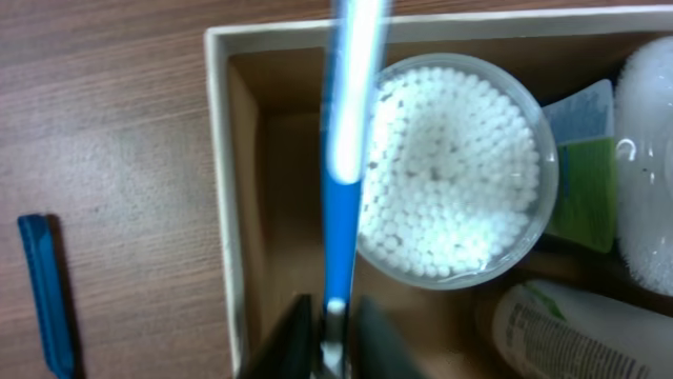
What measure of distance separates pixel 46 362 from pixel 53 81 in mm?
155

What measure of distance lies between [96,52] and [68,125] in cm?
4.4

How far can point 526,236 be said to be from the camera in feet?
0.398

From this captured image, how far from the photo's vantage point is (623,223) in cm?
10.5

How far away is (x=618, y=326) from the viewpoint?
117mm

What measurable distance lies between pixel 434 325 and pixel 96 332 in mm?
194

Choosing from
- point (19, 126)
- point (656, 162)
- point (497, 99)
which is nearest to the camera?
point (656, 162)

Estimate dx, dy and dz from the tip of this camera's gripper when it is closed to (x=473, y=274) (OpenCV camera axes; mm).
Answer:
(50, -4, 27)

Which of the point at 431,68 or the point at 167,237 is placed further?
the point at 167,237

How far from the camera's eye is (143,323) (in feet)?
0.631

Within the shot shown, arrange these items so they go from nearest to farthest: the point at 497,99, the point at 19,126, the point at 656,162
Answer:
the point at 656,162 < the point at 497,99 < the point at 19,126

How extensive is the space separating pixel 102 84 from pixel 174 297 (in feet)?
0.416

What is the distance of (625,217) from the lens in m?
0.104

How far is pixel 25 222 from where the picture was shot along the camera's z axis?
0.181 m

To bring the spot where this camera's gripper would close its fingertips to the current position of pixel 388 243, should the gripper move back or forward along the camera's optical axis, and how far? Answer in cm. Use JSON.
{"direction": "forward", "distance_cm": 2.3}

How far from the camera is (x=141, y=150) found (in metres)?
0.192

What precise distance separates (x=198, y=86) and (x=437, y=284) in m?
0.165

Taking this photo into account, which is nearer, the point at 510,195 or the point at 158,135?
the point at 510,195

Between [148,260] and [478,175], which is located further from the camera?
[148,260]

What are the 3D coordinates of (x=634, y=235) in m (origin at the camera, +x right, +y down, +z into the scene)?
(0.090, 0.014, 0.102)

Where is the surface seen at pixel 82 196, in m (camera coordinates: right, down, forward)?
(-0.144, 0.003, 0.190)

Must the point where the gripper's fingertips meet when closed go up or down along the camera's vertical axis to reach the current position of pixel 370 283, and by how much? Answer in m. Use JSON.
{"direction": "down", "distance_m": 0.020}

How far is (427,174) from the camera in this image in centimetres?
11.7

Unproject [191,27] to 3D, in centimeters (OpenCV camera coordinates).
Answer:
(-8.4, -9.3, 19.4)

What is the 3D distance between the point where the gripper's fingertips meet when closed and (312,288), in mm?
104

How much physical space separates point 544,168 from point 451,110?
0.131 ft

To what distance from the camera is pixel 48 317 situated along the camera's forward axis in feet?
0.605
